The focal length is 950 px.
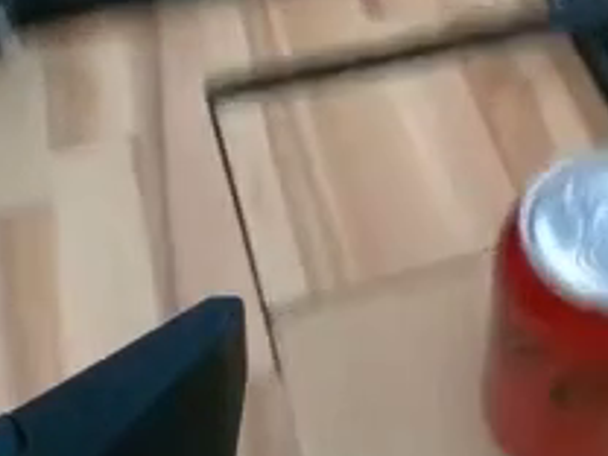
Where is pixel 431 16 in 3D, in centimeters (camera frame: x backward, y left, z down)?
(-55.7, -7.7, -12.7)

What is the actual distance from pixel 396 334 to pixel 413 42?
0.717 feet

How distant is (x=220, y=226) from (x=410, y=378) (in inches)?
5.84

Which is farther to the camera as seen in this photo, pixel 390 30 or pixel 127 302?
pixel 390 30

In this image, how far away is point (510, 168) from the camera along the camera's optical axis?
0.487 metres

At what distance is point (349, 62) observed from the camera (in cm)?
54.1

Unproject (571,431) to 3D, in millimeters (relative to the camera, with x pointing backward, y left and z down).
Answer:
(-308, -88, 67)

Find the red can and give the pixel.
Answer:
(603, 308)

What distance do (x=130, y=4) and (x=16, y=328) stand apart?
0.219 m

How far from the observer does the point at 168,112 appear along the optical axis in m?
0.533

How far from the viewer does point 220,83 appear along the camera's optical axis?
0.541m

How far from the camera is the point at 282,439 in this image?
0.419 m

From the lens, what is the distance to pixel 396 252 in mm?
466

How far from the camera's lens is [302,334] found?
395 millimetres

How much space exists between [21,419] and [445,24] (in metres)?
0.502

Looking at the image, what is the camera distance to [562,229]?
10.55 inches

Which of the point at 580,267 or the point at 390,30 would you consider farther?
the point at 390,30

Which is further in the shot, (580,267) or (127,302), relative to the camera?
(127,302)
